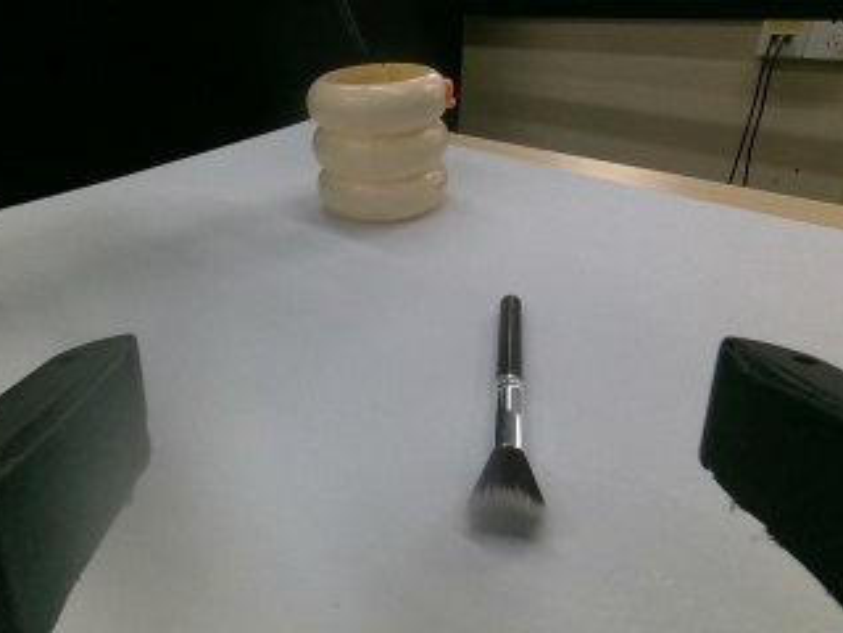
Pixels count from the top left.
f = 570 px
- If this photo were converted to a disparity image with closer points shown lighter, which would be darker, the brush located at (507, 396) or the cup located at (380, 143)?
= the cup
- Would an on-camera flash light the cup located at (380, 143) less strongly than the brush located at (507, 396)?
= yes
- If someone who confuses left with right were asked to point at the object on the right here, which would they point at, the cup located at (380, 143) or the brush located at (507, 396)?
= the cup
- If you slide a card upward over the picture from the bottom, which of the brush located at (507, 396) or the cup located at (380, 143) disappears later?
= the cup
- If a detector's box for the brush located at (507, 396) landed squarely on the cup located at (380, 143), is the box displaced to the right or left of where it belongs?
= left
